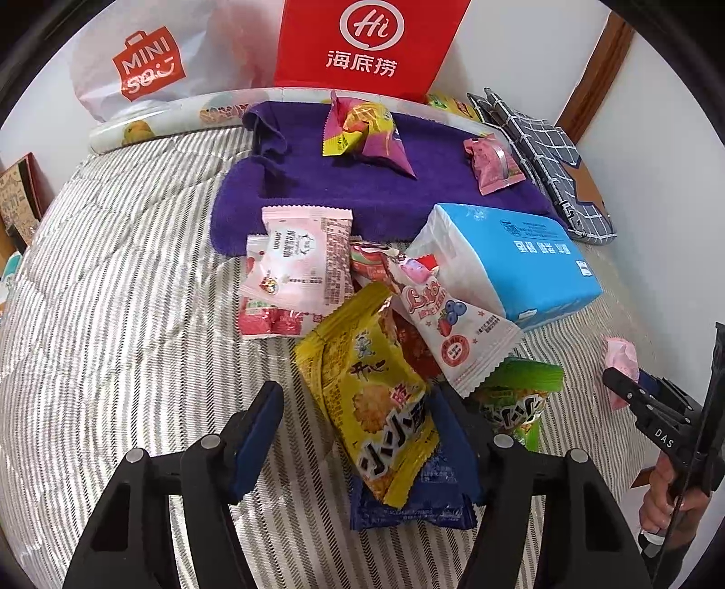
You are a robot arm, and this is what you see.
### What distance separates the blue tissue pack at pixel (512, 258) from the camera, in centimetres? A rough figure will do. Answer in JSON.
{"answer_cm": 14}

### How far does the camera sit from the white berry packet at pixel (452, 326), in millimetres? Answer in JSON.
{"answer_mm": 116}

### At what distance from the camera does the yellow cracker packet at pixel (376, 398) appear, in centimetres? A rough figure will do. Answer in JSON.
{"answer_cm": 10}

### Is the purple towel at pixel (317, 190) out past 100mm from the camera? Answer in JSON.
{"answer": true}

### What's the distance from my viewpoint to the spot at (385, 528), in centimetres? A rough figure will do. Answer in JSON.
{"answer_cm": 11}

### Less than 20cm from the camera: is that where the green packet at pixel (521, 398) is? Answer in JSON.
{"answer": true}

